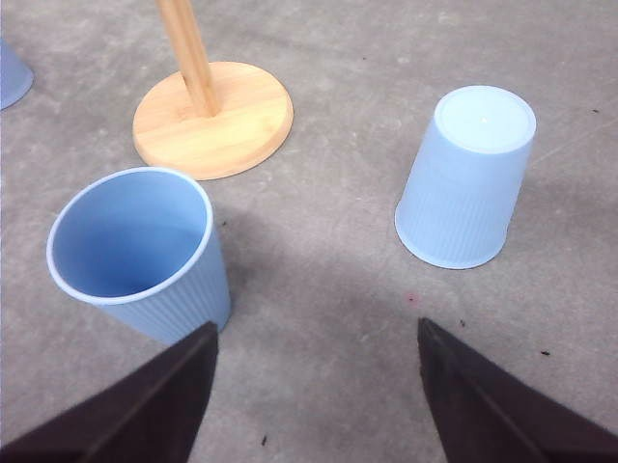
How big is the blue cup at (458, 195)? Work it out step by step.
Actual size ≈ 12.5 cm
Edges: (439, 265), (489, 87)
Size in pixels = √((489 - 439)² + (265 - 87)²) = 185 px
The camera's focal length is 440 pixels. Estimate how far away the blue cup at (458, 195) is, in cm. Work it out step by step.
Distance from the camera = focal length × actual size / size in pixels = 440 × 12.5 / 185 = 29.7 cm
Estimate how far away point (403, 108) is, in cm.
41.6
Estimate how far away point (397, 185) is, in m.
0.365
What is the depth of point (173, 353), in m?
0.103
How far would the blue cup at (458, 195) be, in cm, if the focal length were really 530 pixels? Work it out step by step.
Distance from the camera = focal length × actual size / size in pixels = 530 × 12.5 / 185 = 35.8 cm
